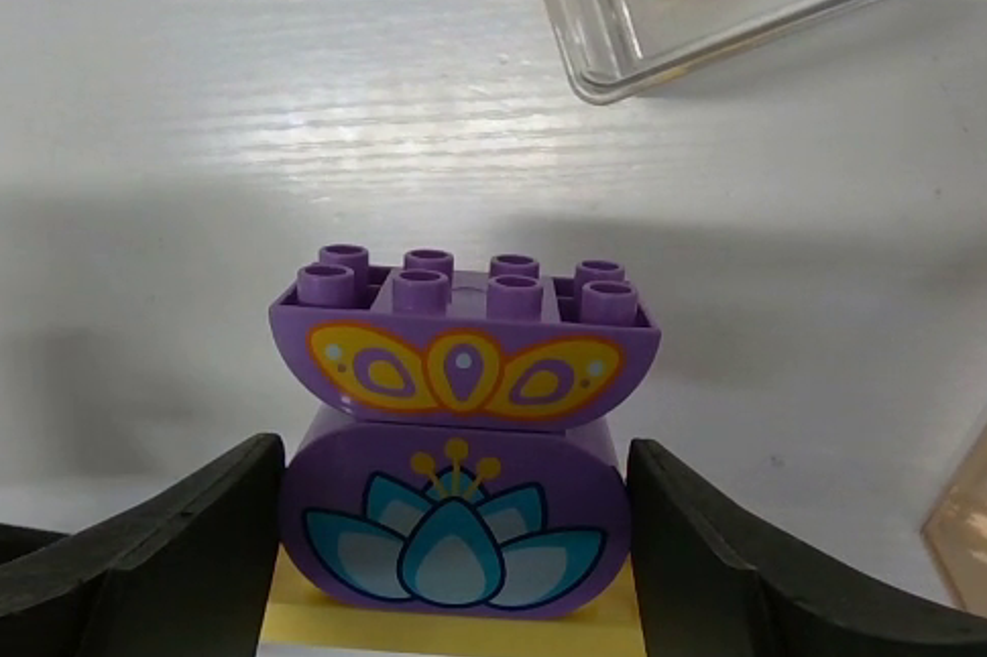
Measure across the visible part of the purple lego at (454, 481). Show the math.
Physical size ~ 6.2 cm
Opposite edges: (446, 611), (469, 272)
Size in the image = sqrt((469 - 446)**2 + (611 - 272)**2) = 340 px
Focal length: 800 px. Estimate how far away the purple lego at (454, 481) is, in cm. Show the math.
Depth = focal length * physical size / size in the image = 800 * 6.2 / 340 = 14.6 cm
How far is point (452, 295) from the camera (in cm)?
13.7
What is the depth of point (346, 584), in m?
0.14
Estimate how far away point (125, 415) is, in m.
0.27
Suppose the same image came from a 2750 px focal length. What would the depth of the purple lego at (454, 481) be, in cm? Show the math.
Depth = focal length * physical size / size in the image = 2750 * 6.2 / 340 = 50.1 cm
